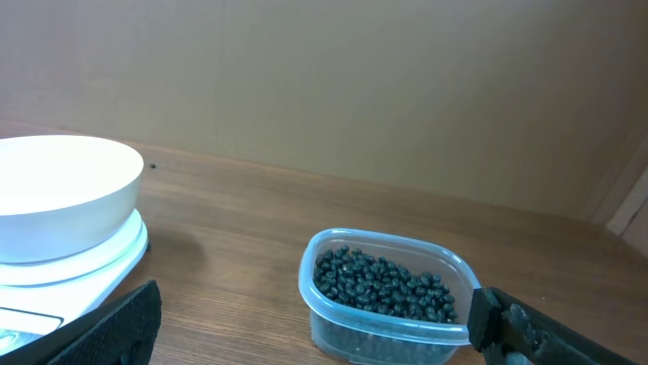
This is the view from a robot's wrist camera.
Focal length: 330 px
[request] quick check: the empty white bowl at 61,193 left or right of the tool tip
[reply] Relative to my fingers, the empty white bowl at 61,193 is on my left.
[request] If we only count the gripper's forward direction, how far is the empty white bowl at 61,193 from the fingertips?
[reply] Counting only the direction the gripper points, the empty white bowl at 61,193 is ahead of the jaw tips by 254 millimetres.
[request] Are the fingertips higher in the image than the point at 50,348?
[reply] Yes.
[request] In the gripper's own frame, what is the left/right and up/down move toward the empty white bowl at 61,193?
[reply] The in-plane displacement from the gripper axis to the empty white bowl at 61,193 amounts to 294 millimetres left and 93 millimetres down.
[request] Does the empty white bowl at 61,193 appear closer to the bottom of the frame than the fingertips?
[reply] No.
